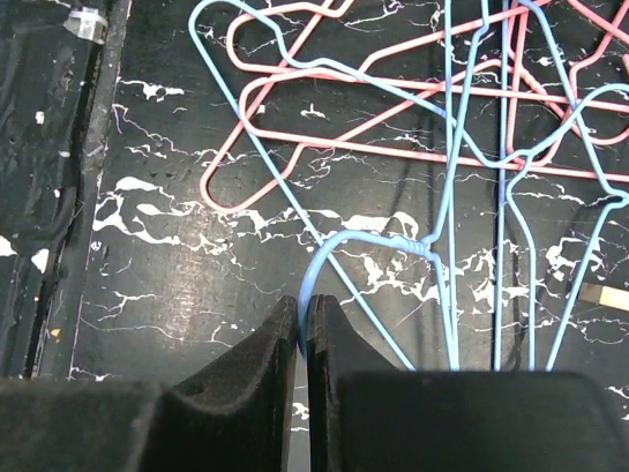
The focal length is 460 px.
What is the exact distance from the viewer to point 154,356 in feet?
1.005

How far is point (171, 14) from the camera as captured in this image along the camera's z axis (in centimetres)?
30.8

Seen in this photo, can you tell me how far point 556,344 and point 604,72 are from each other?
19.2 centimetres

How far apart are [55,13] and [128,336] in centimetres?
22.0

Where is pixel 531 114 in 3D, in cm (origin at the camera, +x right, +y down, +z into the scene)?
(15.0, -8.3, 30.9)

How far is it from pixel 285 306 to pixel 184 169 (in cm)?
20.4

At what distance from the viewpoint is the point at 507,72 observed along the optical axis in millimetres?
308

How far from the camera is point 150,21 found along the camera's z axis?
308mm

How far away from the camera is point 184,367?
1.005ft

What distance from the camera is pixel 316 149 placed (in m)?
0.308

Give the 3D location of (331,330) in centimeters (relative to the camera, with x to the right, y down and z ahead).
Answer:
(0.4, 2.2, 10.6)

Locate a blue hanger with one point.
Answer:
(351,237)

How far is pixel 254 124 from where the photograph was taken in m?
0.307

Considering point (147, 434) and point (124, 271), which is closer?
point (147, 434)

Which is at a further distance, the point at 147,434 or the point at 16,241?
the point at 16,241

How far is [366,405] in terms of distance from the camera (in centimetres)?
4.0

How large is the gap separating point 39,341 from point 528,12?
0.401m
